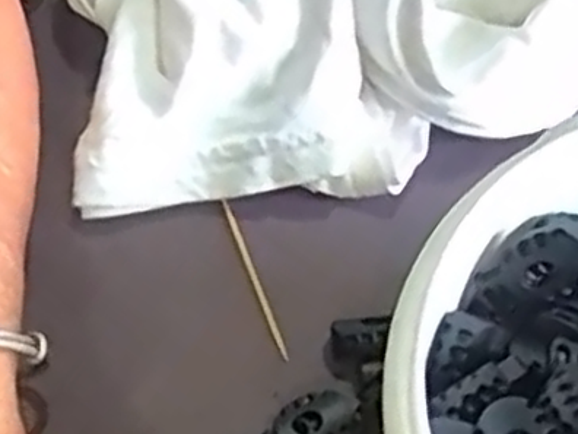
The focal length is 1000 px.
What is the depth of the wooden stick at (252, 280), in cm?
30.5
